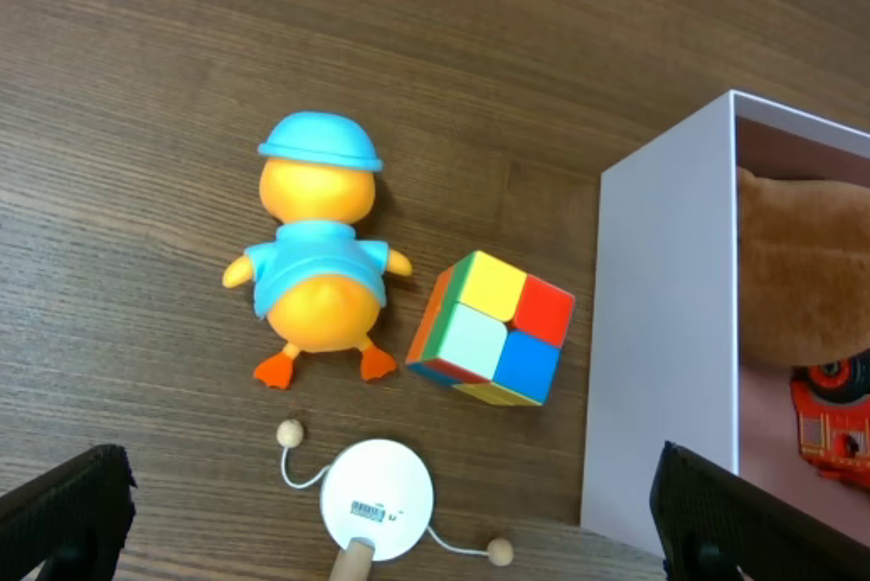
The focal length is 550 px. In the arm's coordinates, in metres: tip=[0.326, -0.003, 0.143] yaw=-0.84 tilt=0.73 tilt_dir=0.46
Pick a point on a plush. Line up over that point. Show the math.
Plush: pixel (833, 250)
Where the gripper would land: (309, 434)
Offset right in the image: about 0.232 m
Offset up in the image: about 0.085 m
Image right, in the arm's axes = (cos(yaw), sin(yaw)) = (cos(-0.84), sin(-0.84)) = (0.667, -0.745)
Image up, in the arm's axes = (-sin(yaw), cos(yaw)) = (0.745, 0.667)
Move = offset right * image right + offset up * image up = 0.232 * (0.667, -0.745) + 0.085 * (0.745, 0.667) = (0.218, -0.116) m
Goal = tip + move = (0.326, -0.003) + (0.218, -0.116) = (0.544, -0.119) m
Length of the move = sqrt(0.218^2 + (-0.116)^2) = 0.247 m
Lined up before moving (within 0.02 m)? 0.247 >= 0.02, so no
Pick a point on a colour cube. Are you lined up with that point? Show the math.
Colour cube: pixel (488, 339)
Where the gripper would land: (309, 434)
Offset right in the image: about 0.065 m
Offset up in the image: about 0.040 m
Image right, in the arm's axes = (cos(yaw), sin(yaw)) = (cos(-0.84), sin(-0.84)) = (0.667, -0.745)
Image up, in the arm's axes = (-sin(yaw), cos(yaw)) = (0.745, 0.667)
Move = offset right * image right + offset up * image up = 0.065 * (0.667, -0.745) + 0.040 * (0.745, 0.667) = (0.073, -0.022) m
Goal = tip + move = (0.326, -0.003) + (0.073, -0.022) = (0.399, -0.025) m
Length of the move = sqrt(0.073^2 + (-0.022)^2) = 0.076 m
Lined up (within 0.02 m)? 0.076 >= 0.02, so no
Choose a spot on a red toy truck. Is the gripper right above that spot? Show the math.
Red toy truck: pixel (862, 396)
Where the gripper would land: (309, 434)
Offset right in the image: about 0.277 m
Offset up in the image: about 0.019 m
Image right, in the arm's axes = (cos(yaw), sin(yaw)) = (cos(-0.84), sin(-0.84)) = (0.667, -0.745)
Image up, in the arm's axes = (-sin(yaw), cos(yaw)) = (0.745, 0.667)
Move = offset right * image right + offset up * image up = 0.277 * (0.667, -0.745) + 0.019 * (0.745, 0.667) = (0.199, -0.194) m
Goal = tip + move = (0.326, -0.003) + (0.199, -0.194) = (0.525, -0.197) m
Length of the move = sqrt(0.199^2 + (-0.194)^2) = 0.278 m
Lined up (within 0.02 m)? 0.278 >= 0.02, so no
